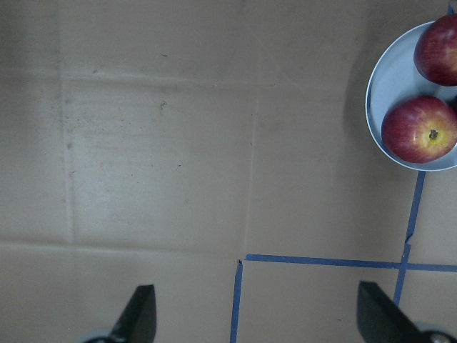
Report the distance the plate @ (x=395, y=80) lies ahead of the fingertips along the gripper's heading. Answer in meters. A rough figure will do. ~0.27 meters
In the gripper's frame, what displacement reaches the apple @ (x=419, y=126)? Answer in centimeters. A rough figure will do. right by 20 centimeters, up by 9 centimeters and forward by 21 centimeters
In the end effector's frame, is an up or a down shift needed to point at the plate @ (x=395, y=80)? up
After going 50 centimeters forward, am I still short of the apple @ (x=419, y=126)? no
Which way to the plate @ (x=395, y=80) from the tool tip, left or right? right
